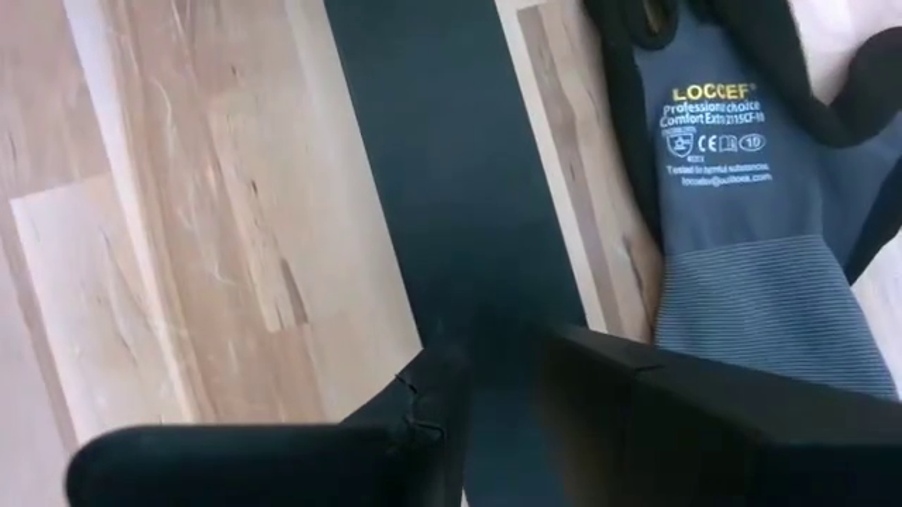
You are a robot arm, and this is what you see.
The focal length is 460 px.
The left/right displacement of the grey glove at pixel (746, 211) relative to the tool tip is 10.2 cm right.
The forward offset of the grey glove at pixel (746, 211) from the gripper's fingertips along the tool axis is 7.3 cm.
